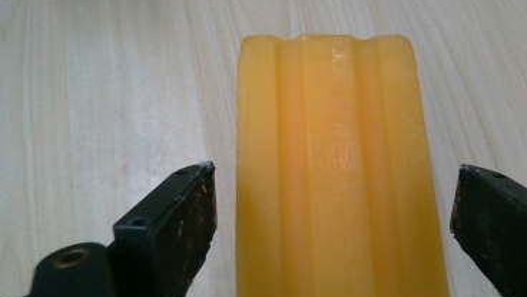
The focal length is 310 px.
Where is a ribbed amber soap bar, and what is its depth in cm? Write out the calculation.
Location: (340, 263)
Endpoints: (238, 182), (431, 179)
Size in the image = sqrt((431 - 238)^2 + (182 - 179)^2) = 193 px
True size ≈ 7.0 cm
Distance from the camera = focal length * true size / size in the image = 310 * 7.0 / 193 = 11.2 cm
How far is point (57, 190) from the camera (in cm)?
18.9
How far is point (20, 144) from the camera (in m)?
0.194
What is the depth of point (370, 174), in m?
0.112
